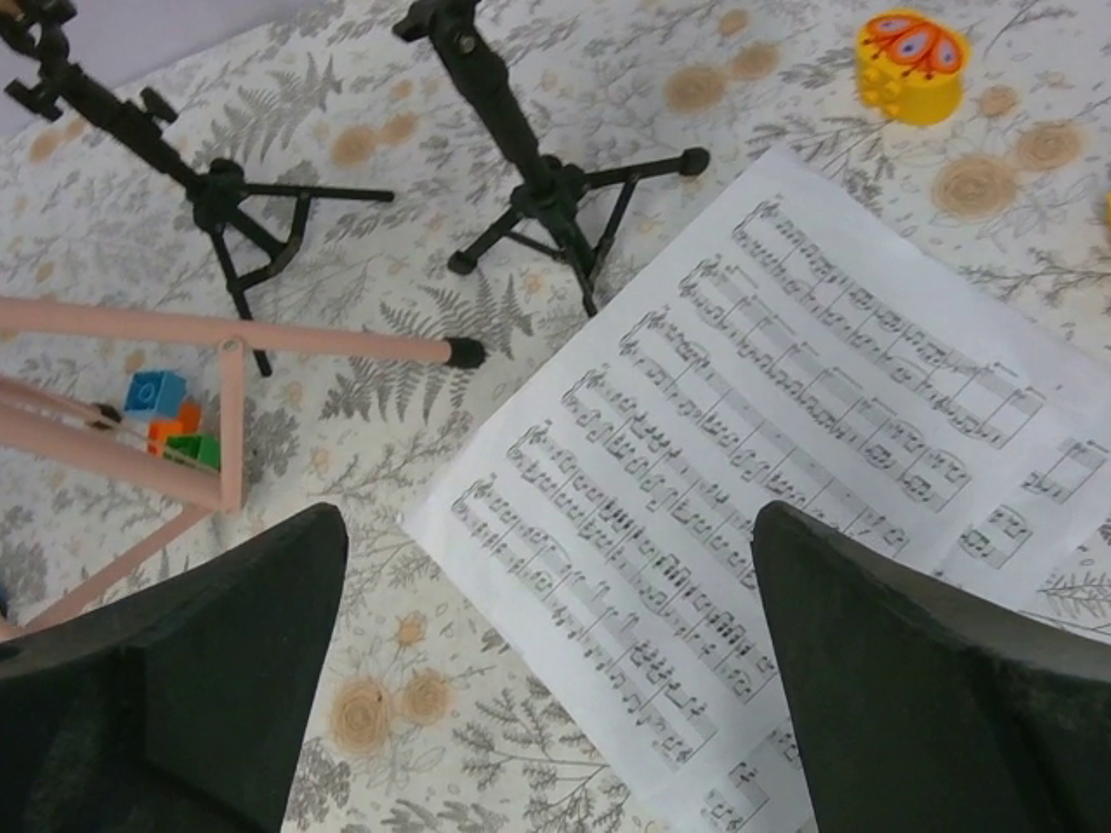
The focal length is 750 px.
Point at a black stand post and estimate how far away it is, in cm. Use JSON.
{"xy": [547, 191], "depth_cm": 37.5}
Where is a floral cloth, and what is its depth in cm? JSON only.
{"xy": [445, 747], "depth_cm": 39.8}
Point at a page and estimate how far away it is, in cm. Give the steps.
Location: (797, 372)
Endpoints: (564, 705), (974, 290)
Apparent size = sqrt((974 - 564)^2 + (705 - 290)^2) = 583 px
Physical size ≈ 29.6 cm
Depth = focal length * physical size / apparent size = 750 * 29.6 / 583 = 38.1 cm
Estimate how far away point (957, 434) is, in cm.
35.8
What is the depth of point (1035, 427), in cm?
34.5
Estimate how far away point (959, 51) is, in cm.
39.2
